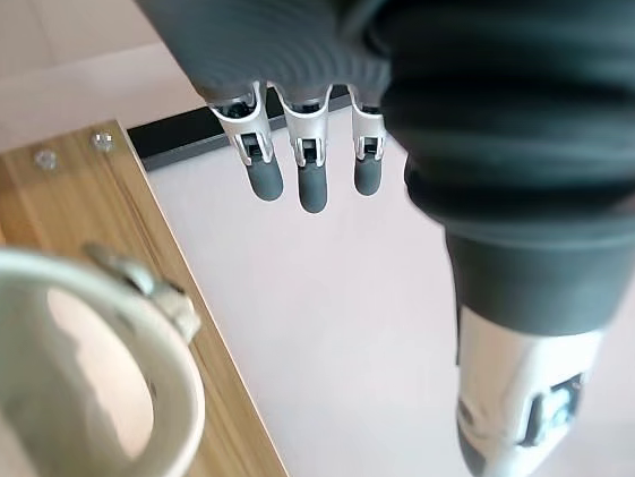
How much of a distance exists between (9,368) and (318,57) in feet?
0.505

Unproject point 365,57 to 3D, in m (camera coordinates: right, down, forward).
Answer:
(0.009, -0.034, 0.064)

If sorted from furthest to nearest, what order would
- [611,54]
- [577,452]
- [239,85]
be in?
[577,452], [239,85], [611,54]

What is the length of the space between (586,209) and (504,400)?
3.7cm

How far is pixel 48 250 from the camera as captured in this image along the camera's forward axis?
0.181 meters

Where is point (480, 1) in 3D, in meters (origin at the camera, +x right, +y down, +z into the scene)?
(0.019, -0.027, 0.039)

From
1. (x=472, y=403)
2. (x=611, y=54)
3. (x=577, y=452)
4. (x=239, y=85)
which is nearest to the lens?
(x=611, y=54)

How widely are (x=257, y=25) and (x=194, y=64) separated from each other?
22 mm

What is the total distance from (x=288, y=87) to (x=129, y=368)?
14.4cm

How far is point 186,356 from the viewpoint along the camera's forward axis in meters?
0.096

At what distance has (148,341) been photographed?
0.095m

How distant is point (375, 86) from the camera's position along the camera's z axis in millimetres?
74

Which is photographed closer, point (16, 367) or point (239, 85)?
point (239, 85)

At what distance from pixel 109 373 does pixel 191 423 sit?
0.268 feet

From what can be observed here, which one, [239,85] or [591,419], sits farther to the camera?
[591,419]

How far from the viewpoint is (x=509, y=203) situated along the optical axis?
0.148 feet

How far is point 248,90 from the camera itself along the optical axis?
0.094 metres

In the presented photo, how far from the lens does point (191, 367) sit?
3.79 inches

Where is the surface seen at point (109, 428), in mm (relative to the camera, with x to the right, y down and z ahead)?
(-87, 80, 148)

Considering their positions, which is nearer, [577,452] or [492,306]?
[492,306]

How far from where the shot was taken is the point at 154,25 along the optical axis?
0.069 meters

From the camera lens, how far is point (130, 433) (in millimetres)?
155

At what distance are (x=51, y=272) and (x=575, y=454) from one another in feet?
1.425
